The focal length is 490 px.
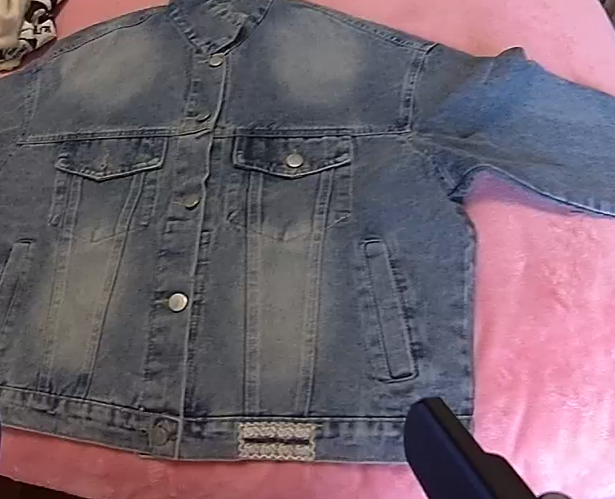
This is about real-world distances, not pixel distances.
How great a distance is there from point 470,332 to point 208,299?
0.25m

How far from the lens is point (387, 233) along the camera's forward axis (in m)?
0.47

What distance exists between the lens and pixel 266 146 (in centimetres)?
51.6

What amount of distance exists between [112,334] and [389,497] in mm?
297

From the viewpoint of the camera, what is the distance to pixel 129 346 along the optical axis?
421 mm

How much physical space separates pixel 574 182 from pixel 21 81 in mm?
723

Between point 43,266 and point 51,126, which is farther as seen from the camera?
point 51,126

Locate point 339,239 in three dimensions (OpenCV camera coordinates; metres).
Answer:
(0.030, -0.009, 0.460)

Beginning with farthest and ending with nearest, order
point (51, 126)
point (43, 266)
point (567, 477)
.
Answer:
1. point (51, 126)
2. point (43, 266)
3. point (567, 477)

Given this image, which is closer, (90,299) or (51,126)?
(90,299)

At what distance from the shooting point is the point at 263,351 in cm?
42.1

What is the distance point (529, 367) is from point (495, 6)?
50.4cm

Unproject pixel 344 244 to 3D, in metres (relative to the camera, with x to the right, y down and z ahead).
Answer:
(0.035, -0.004, 0.458)

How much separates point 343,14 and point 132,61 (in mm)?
285

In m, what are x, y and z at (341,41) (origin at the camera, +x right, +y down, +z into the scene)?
(0.052, -0.262, 0.585)

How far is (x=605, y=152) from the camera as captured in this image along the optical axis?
1.709 ft

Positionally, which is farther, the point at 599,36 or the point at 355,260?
the point at 599,36

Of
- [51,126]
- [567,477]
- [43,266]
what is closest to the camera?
[567,477]

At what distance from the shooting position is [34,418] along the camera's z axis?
38.9 cm

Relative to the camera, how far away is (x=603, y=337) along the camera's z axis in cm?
43.0

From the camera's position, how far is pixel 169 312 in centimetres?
43.4

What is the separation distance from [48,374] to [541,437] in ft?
1.55

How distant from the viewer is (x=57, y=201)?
0.49m
